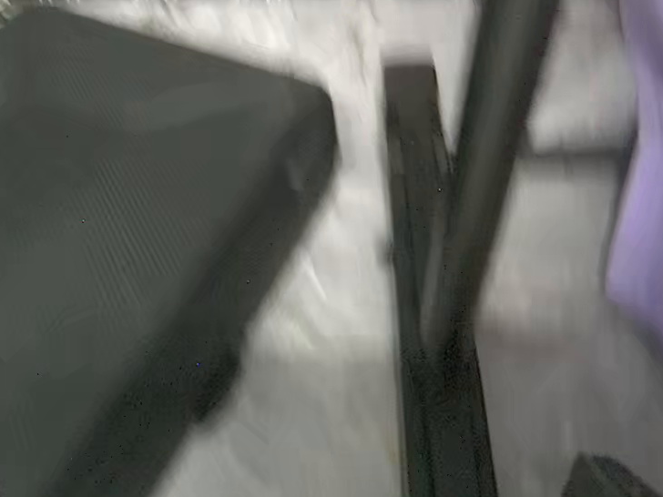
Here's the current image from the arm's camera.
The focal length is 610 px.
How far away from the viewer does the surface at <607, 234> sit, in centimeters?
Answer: 27.3 cm.
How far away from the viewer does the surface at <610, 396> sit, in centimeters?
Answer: 23.4 cm.
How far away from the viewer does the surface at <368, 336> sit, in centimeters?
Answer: 24.9 cm.
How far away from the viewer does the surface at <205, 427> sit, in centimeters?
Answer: 22.7 cm.
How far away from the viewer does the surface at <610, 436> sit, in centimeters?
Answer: 22.7 cm.
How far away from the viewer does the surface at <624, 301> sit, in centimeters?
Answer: 24.9 cm.
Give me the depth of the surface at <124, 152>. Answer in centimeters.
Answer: 22.5 cm.
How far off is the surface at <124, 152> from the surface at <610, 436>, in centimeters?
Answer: 19.7 cm.
